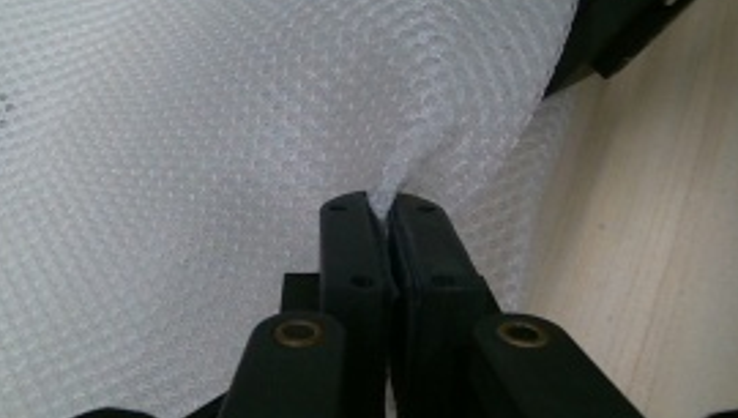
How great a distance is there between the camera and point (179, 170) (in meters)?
0.15

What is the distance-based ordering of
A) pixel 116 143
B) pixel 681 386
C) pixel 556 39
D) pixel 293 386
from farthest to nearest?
pixel 116 143, pixel 681 386, pixel 556 39, pixel 293 386

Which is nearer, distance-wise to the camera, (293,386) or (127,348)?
(293,386)

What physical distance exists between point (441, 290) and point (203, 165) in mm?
89

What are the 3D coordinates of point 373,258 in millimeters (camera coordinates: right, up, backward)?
(1, -8, -91)

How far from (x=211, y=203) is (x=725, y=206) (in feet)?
0.43

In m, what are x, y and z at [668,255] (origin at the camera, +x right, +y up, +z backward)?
(0.074, -0.012, -0.151)

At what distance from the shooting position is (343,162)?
12.6 cm

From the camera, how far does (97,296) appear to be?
0.14 metres

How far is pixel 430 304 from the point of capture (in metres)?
0.08

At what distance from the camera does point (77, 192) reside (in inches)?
6.25

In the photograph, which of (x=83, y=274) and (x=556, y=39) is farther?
(x=83, y=274)

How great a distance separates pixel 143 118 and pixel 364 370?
113 mm

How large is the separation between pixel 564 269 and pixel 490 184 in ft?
0.12

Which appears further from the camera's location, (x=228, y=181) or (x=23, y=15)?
(x=23, y=15)

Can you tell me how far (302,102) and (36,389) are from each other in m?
0.09

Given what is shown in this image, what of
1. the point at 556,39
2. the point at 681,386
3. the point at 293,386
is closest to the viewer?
the point at 293,386

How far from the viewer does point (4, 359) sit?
0.14 meters

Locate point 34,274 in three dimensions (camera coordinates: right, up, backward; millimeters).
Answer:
(-88, -17, -149)

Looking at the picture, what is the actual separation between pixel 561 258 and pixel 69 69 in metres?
0.15

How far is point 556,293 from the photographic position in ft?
0.48

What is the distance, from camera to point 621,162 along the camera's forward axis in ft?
0.53

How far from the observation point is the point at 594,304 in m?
0.15
